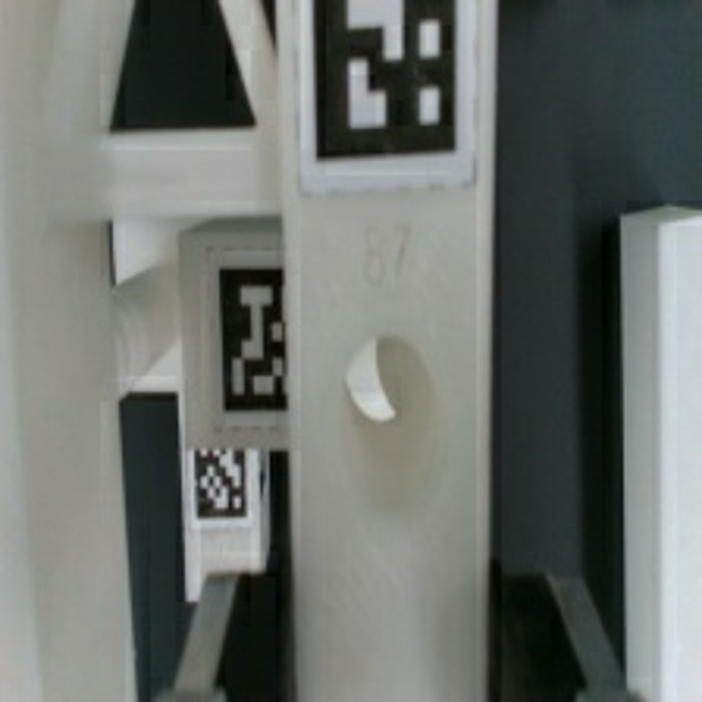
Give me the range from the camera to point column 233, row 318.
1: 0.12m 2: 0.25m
1
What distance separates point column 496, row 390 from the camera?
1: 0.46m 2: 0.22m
2
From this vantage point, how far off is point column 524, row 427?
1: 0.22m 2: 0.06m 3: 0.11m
1
